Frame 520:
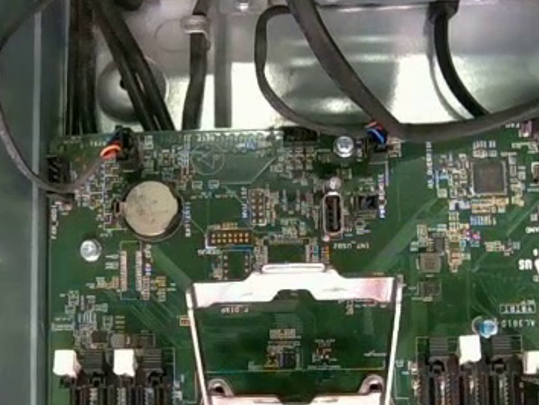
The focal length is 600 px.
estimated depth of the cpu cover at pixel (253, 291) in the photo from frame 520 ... 16.9 centimetres
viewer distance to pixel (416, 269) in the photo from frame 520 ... 21.6 centimetres
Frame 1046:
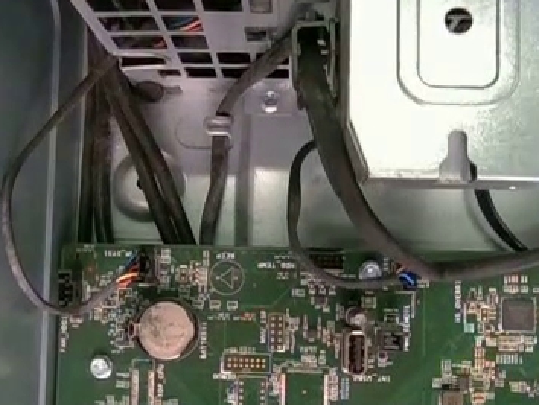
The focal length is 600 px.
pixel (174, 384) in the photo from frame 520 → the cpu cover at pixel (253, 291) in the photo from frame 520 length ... 6.5 centimetres
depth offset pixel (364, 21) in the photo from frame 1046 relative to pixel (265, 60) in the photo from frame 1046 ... -6.4 centimetres
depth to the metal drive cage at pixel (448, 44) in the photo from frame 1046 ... 13.7 centimetres
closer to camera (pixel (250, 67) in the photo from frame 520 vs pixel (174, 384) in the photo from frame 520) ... pixel (174, 384) in the photo from frame 520
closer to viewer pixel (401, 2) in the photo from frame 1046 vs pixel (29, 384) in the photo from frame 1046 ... pixel (401, 2) in the photo from frame 1046
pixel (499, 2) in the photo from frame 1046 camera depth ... 13.8 centimetres
